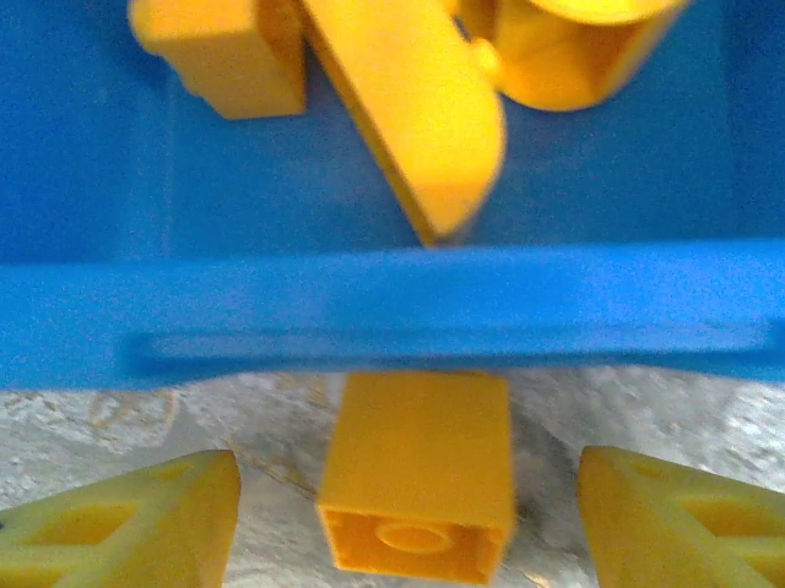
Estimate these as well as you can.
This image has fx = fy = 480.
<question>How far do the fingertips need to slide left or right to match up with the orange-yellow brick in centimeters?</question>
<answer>right 0.2cm</answer>
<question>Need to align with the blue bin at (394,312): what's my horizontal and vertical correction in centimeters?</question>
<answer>left 0.1cm, up 4.8cm</answer>
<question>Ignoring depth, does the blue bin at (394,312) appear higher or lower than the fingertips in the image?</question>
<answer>higher</answer>
